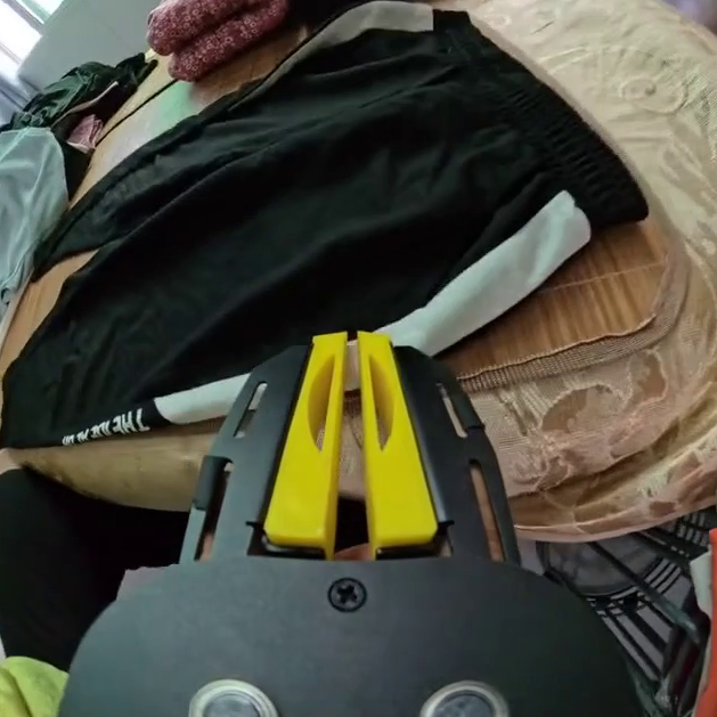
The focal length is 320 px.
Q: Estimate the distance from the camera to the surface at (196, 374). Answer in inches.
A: About 10.3 inches.
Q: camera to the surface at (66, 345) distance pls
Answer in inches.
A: Its depth is about 14.2 inches.
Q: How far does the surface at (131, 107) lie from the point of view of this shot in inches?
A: I'd say 24.9 inches.
